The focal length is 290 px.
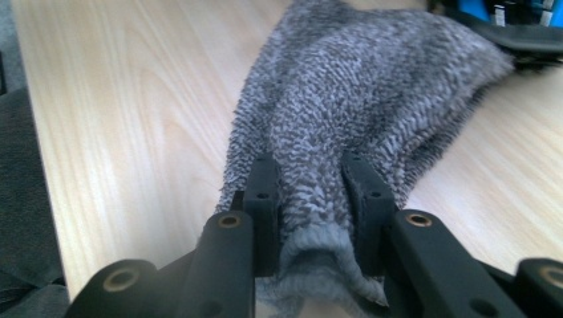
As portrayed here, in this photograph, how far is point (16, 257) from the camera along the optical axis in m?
0.23

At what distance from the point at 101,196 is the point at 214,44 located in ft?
0.35

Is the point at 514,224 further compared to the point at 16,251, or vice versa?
the point at 16,251

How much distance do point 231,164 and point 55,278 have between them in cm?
22.5

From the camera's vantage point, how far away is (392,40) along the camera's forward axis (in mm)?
111

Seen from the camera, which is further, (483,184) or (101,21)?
(101,21)

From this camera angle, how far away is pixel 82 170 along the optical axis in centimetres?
15.7

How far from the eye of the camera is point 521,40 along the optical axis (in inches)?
4.07

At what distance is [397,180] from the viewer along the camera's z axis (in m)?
0.10

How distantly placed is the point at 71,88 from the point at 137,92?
0.05 meters

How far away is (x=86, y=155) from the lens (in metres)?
0.16

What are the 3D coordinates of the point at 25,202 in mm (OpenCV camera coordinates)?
(-206, 35, 231)

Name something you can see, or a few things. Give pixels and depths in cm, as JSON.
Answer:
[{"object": "grey cloth", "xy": [372, 86], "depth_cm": 10.3}]

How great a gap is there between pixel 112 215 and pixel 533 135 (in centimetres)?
20.5

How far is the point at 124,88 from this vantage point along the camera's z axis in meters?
0.17

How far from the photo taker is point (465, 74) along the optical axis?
0.308 ft

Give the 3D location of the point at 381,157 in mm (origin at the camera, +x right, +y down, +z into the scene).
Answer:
(34, -1, 98)

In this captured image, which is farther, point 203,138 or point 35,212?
point 35,212
